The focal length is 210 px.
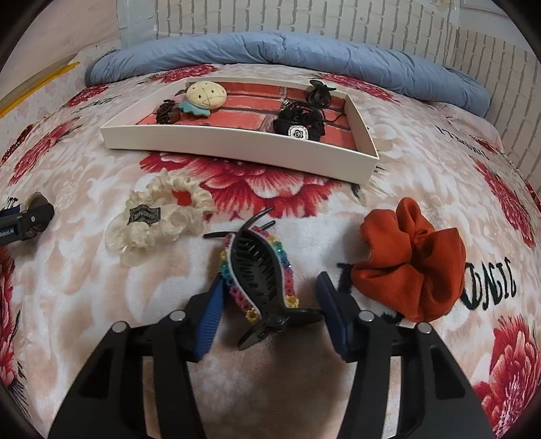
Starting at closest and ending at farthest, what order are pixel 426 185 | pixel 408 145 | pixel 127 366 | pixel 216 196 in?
pixel 127 366, pixel 216 196, pixel 426 185, pixel 408 145

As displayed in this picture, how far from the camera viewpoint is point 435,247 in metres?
0.09

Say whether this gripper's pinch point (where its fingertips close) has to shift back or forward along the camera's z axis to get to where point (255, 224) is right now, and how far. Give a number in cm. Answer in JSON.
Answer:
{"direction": "forward", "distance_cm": 2.3}

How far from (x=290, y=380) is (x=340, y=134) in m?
0.28

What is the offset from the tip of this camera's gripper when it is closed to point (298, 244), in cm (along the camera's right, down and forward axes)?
(1.8, -2.0, 1.5)

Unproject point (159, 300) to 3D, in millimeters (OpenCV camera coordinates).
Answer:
(-68, 48, 108)

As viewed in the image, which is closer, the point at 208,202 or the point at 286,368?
the point at 286,368

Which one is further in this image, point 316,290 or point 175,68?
point 175,68

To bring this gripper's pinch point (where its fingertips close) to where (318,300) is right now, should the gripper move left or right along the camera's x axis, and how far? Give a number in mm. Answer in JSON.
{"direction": "right", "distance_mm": 25}

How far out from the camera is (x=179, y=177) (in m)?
0.14

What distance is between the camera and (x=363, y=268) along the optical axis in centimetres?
12.0

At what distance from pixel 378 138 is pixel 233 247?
0.901 ft

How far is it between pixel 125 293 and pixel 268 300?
9.4cm

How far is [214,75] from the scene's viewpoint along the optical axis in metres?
0.47

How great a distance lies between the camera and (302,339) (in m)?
0.10

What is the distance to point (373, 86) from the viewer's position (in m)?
0.57

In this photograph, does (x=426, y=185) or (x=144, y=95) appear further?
(x=144, y=95)

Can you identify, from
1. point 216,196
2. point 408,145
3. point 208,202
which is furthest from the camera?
point 408,145

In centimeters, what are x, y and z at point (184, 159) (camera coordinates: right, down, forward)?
(-9.1, -6.6, 19.9)

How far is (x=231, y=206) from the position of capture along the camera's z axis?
161 millimetres

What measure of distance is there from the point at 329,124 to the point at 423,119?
1.283 feet

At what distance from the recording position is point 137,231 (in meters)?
0.11

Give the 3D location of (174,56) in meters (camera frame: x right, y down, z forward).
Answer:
(-0.379, -0.649, 0.557)

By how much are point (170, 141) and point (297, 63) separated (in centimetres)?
66.4

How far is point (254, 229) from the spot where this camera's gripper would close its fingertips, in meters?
0.03

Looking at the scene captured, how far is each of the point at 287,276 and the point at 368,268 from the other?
0.05m

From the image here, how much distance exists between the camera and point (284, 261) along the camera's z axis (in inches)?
4.47
